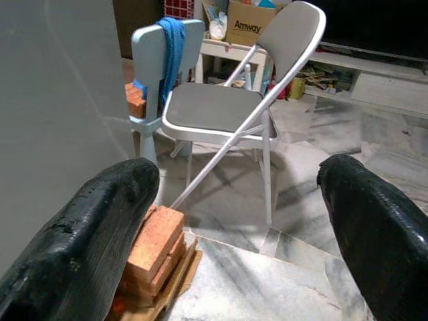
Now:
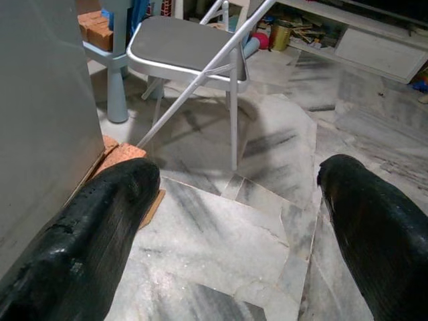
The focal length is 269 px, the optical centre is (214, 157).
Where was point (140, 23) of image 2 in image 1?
[171, 92]
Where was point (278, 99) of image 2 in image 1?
[302, 146]
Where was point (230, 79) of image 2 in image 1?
[262, 138]
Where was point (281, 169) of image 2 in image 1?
[317, 220]
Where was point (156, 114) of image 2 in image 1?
[188, 172]
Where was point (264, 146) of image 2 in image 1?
[296, 196]
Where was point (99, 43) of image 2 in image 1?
[133, 112]
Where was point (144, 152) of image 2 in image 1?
[181, 215]
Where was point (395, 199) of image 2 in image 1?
on the gripper
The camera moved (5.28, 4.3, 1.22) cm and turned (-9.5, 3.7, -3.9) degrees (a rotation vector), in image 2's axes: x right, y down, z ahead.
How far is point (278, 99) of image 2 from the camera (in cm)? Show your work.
Match in image 1: (302, 146)
Lens distortion: small
Corrected for the turn = (302, 146) rotated by (9.5, -3.7, 3.9) degrees = (287, 107)
Disparity in x = 287 − 278 = 9 px, too small to triangulate
Depth by eye ≈ 144.1 cm
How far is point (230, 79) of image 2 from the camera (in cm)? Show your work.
Match in image 1: (262, 138)
Lens distortion: small
Corrected for the turn = (262, 138) rotated by (9.5, -3.7, 3.9) degrees = (248, 95)
Disparity in x = 248 − 230 = 18 px
Pixels from centre = 248 − 214 = 34 px
Depth = (focal length × move right − pixels from centre × move ahead) ÷ disparity = (269 × 5.28 − 34 × 1.22) ÷ 18 = (1420.32 − 41.48) ÷ 18 = 1378.84 ÷ 18 = 76.6 cm
